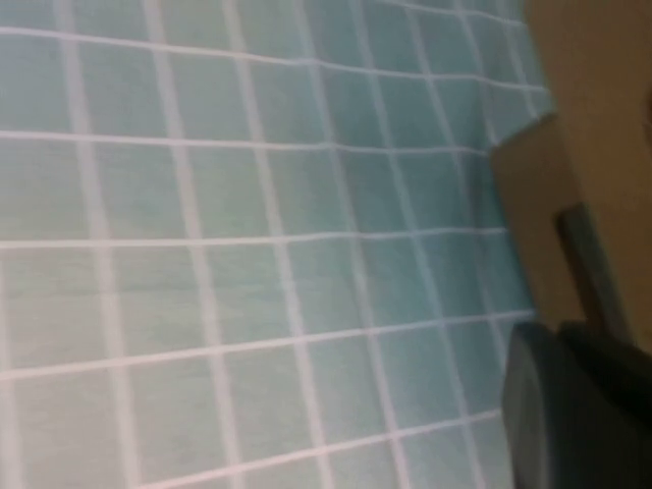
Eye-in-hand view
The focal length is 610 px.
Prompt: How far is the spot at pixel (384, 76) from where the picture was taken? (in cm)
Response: I'd estimate 36.7 cm.

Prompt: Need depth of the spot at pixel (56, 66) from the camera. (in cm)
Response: About 27.5 cm from the camera.

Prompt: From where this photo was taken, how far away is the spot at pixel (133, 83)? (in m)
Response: Roughly 0.290 m from the viewpoint.

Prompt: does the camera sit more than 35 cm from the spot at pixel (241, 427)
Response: no

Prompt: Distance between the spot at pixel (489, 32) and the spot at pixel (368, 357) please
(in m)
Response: Close to 0.253 m.

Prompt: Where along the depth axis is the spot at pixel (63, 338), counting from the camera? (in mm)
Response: About 243 mm.

